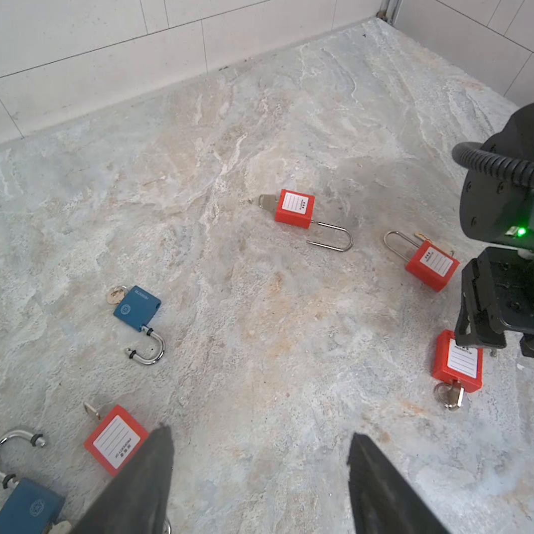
[request] Looking across the image horizontally, which side of the large blue padlock at (x=32, y=507) are the gripper fingers on?
[reply] right
[request] To get to the white sticker at (x=116, y=442), must the large blue padlock at (x=32, y=507) move right or left in the picture?
[reply] right
[request] gripper needs to line up with the small blue padlock at (x=136, y=309) — move left or right?
[reply] left
[request] The white sticker at (x=116, y=442) remains still. In the picture, must the small blue padlock at (x=136, y=309) travel down or up to get to it?
[reply] down
[request] Is the gripper's fingertip position short of the white sticker at (x=116, y=442) after moving 0.054 meters forward? (yes/no)
[reply] Yes.
[request] In the direction the gripper is pointing, would moving 0.06 meters leave the fingertips short of the large blue padlock at (x=32, y=507)? (yes/no)
[reply] Yes.
